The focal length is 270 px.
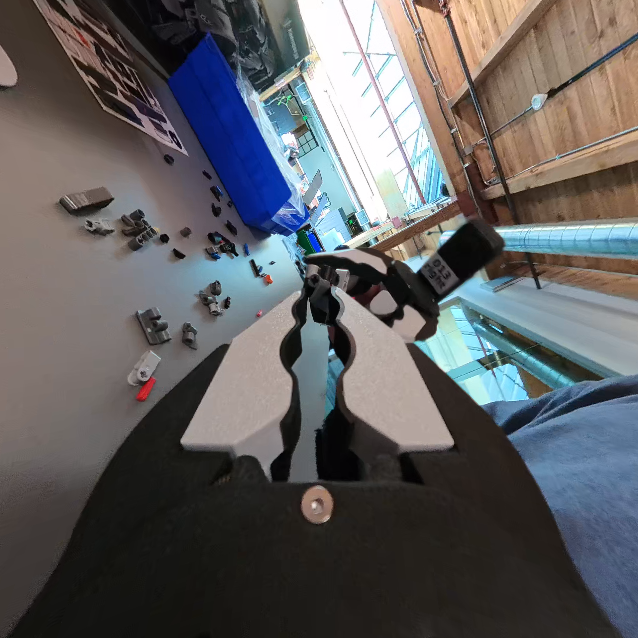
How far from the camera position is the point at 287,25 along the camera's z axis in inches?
19.61

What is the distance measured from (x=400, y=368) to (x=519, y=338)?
14.435 feet

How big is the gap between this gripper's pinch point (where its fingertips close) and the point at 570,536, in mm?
215

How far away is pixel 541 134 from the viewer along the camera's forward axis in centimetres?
277.8

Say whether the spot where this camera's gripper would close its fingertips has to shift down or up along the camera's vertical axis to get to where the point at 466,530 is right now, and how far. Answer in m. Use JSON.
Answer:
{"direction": "down", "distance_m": 0.052}

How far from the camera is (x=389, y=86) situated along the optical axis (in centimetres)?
474.9

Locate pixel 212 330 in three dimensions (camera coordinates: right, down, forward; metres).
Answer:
(-0.097, 0.010, 0.243)

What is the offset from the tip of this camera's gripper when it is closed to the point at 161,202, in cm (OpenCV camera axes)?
(-15.5, -9.9, 11.2)

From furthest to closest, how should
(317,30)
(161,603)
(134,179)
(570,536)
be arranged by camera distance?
(317,30) > (134,179) > (570,536) > (161,603)

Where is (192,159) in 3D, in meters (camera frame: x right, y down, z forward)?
(-0.189, -0.238, 0.399)

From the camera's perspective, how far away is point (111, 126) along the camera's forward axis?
0.25m

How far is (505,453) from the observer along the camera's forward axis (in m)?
0.06

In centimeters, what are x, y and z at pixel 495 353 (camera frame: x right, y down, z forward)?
(261.6, 51.4, 396.5)

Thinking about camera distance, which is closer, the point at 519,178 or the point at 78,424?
the point at 78,424

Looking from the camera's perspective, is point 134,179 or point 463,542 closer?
point 463,542

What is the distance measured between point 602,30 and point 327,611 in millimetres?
3492

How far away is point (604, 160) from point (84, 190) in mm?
3187

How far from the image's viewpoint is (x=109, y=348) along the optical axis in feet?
0.48

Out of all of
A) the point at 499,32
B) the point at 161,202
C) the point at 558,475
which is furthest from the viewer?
the point at 499,32

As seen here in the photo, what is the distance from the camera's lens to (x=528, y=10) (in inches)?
81.20

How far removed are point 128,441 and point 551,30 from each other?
3.84m

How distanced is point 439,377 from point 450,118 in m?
4.71

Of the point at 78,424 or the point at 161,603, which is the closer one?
the point at 161,603

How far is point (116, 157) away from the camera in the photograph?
23.1cm

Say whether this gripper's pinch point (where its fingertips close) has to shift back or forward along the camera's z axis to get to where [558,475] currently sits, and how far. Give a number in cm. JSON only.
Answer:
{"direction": "forward", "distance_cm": 5.4}

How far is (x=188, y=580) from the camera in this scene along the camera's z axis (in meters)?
0.04

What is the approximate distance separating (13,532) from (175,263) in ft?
0.64
